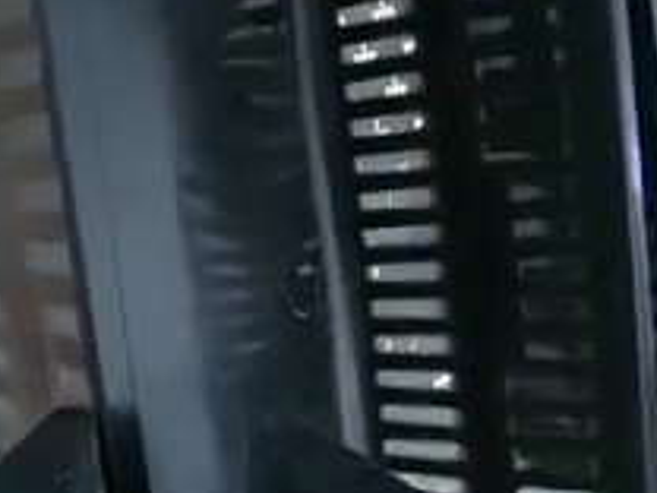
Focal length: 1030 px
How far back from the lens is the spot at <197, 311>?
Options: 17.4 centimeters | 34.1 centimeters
17.4 centimeters
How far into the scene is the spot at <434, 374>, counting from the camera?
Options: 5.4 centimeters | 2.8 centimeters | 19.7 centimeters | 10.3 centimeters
19.7 centimeters
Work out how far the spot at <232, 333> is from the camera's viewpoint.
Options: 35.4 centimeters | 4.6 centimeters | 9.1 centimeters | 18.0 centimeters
18.0 centimeters
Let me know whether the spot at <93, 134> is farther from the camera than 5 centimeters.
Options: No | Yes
Yes
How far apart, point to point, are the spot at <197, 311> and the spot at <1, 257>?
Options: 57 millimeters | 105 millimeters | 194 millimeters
57 millimeters
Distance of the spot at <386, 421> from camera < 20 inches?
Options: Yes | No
Yes
